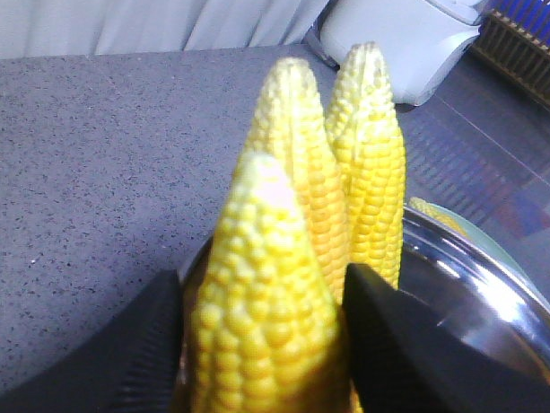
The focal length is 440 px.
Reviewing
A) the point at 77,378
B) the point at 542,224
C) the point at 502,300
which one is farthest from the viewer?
the point at 542,224

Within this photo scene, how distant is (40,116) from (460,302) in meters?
0.343

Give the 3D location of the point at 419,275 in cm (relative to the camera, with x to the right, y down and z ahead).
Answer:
(8.4, 4.0, 26.4)

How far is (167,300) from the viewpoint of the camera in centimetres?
9.8

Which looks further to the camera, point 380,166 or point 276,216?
point 380,166

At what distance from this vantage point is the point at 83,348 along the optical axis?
0.080m

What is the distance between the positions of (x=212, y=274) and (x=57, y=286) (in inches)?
8.34

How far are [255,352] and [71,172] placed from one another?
0.963 feet

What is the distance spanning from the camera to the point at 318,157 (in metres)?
0.144

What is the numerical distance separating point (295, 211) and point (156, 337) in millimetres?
40

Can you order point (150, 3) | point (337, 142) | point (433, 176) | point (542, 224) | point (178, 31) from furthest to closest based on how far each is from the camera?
point (542, 224), point (433, 176), point (178, 31), point (150, 3), point (337, 142)

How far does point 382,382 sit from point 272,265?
3.2cm

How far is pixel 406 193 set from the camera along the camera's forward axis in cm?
58.8

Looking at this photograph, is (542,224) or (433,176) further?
(542,224)

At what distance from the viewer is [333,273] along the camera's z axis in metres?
0.153

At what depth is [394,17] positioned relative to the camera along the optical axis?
64.8cm

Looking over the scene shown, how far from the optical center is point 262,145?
14.0 cm

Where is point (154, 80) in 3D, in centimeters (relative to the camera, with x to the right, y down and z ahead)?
(-13.2, -13.8, 47.7)

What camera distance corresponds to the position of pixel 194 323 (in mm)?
106

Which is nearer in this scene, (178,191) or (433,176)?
(178,191)

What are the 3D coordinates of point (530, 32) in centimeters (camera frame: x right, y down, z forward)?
(60.9, -41.5, 106.5)

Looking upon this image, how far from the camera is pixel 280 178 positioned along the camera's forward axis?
0.337 ft

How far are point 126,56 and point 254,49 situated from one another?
0.227 m
